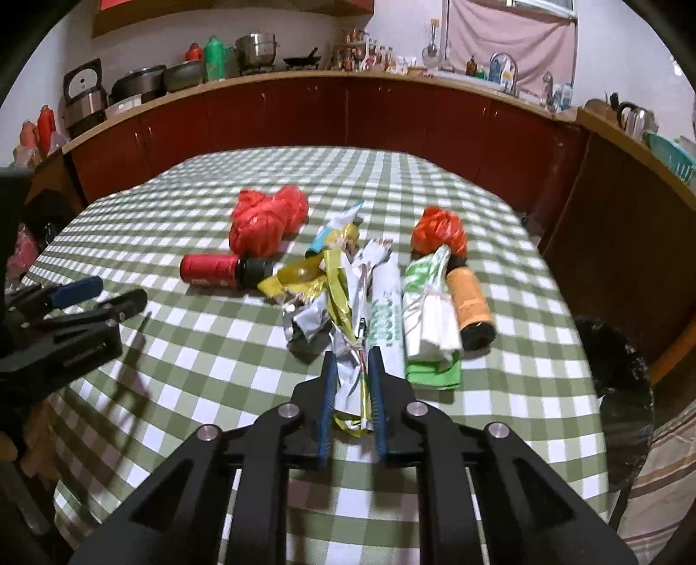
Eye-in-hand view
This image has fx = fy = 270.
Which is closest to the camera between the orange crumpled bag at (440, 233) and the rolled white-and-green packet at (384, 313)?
For the orange crumpled bag at (440, 233) versus the rolled white-and-green packet at (384, 313), closer to the camera is the rolled white-and-green packet.

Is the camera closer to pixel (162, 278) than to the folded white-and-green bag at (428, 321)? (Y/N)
N

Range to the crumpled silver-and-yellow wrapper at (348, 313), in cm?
From the viewpoint of this photo, the crumpled silver-and-yellow wrapper at (348, 313) is 13.1 cm away.

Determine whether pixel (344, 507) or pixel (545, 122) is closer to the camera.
Out of pixel (344, 507) and pixel (545, 122), closest to the camera is pixel (344, 507).

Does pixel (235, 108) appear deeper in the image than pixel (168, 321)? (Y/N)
Y

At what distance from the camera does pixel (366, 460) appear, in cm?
Relative to the camera, pixel (366, 460) sits at a depth of 10.7 cm.

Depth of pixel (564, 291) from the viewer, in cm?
From where the picture was taken, pixel (564, 291) is about 53.1 cm away.

